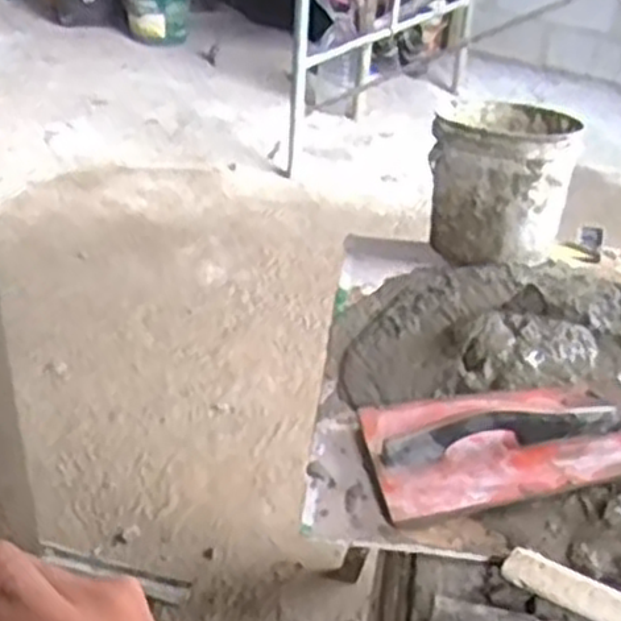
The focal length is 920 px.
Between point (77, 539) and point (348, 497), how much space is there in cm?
119.2

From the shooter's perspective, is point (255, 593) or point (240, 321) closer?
point (255, 593)

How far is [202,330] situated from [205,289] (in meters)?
0.210

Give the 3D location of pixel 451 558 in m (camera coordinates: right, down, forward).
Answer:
(0.133, 0.234, 0.848)

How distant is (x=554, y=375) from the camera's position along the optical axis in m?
1.033

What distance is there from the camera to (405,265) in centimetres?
128.4

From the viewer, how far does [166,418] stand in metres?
2.244

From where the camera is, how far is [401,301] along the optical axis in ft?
3.857

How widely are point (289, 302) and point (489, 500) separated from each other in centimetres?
190.4

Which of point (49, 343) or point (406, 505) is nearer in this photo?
point (406, 505)

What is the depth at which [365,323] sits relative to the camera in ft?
3.761

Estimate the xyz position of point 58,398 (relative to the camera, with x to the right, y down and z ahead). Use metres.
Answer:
(-0.617, 0.221, 2.291)

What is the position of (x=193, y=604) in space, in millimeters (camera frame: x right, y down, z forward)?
(-230, 579, 1786)

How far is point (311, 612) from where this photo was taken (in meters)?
1.770

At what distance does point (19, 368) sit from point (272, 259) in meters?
0.909

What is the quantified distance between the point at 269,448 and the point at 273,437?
1.69 inches

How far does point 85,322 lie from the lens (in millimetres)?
2574

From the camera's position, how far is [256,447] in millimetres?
2202

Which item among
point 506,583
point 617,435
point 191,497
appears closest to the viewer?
point 506,583

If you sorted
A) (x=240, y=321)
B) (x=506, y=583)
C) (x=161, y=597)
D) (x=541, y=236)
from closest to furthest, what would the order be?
(x=506, y=583) < (x=541, y=236) < (x=161, y=597) < (x=240, y=321)

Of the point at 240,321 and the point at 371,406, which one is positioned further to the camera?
the point at 240,321

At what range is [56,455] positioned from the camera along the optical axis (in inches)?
81.25

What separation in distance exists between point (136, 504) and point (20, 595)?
177.1 cm
